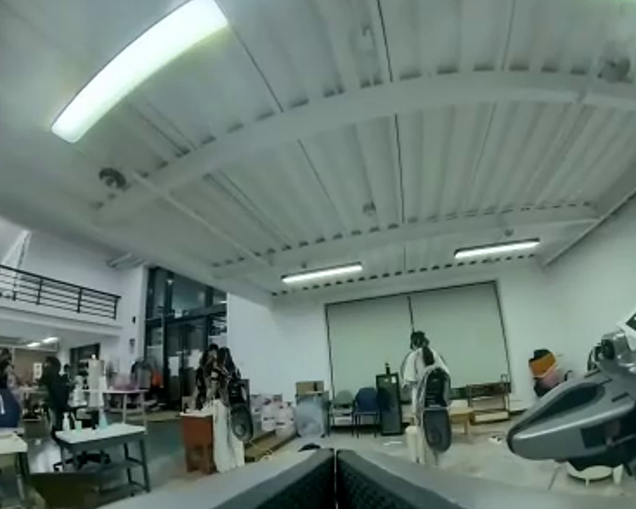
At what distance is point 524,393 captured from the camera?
349.0 centimetres

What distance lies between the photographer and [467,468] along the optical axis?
1.900 metres

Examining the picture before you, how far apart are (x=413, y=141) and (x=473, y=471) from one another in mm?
3237

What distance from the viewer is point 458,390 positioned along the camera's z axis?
397.5 cm

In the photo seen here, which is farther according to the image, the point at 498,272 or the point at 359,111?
the point at 498,272

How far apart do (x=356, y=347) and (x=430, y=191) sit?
3197 mm

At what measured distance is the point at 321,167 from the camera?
2.364m

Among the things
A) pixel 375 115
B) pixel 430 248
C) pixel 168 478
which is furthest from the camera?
pixel 430 248

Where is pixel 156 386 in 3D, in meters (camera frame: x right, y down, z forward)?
(-4.170, 3.117, 5.489)

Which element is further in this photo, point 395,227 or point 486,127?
point 395,227

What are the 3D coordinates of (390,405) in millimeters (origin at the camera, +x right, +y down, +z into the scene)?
(1236, 2528, 3799)

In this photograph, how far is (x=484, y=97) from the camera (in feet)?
4.798

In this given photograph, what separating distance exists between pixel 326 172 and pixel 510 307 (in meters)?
4.361

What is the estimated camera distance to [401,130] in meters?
1.993

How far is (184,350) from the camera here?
18.011 ft

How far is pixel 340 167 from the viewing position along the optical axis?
237.1 cm

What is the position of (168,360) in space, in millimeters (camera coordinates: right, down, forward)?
(-3732, 2440, 5623)

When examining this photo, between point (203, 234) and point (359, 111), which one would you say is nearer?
point (359, 111)

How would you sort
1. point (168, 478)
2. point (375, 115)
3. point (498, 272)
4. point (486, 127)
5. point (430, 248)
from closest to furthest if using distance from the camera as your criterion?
point (375, 115), point (486, 127), point (168, 478), point (430, 248), point (498, 272)

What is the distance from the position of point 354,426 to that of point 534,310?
417.7 centimetres

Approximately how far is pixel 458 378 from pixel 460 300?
4.995 feet

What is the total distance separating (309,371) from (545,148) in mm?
4800

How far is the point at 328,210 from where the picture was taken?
300.8 centimetres
